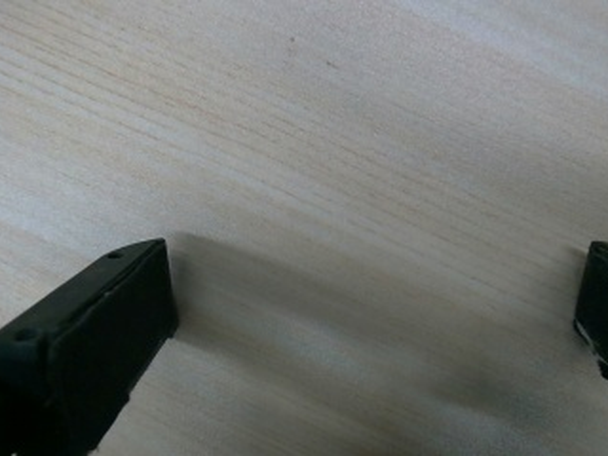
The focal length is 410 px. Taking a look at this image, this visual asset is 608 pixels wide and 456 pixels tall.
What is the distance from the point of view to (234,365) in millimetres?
100

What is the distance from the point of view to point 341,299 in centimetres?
9.6

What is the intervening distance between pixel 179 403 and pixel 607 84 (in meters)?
0.123

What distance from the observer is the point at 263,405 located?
0.100m

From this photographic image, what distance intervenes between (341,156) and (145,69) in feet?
0.159

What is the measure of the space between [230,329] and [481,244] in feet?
0.202

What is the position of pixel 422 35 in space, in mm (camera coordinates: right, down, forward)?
(26, -43, 89)

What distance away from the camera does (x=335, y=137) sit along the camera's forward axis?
0.093 metres

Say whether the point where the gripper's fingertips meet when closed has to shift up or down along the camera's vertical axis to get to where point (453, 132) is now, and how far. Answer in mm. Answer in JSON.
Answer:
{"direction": "up", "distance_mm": 28}

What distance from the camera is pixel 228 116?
0.095m

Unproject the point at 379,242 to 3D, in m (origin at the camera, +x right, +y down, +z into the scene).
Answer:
(0.017, 0.003, 0.094)

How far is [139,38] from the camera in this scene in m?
0.095

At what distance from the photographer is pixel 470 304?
0.305ft

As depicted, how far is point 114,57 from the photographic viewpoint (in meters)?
0.096

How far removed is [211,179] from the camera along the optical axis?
0.096 metres

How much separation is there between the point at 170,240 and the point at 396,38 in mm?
69

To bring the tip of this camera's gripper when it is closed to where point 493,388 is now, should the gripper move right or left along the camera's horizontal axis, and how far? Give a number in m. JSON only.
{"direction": "right", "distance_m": 0.028}

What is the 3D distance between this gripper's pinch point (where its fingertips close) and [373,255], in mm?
17

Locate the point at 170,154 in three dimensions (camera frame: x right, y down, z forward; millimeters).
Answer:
(-30, -17, 97)

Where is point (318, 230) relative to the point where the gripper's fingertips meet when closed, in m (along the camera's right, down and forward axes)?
(-0.014, -0.006, -0.016)

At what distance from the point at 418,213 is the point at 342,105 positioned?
0.030 m
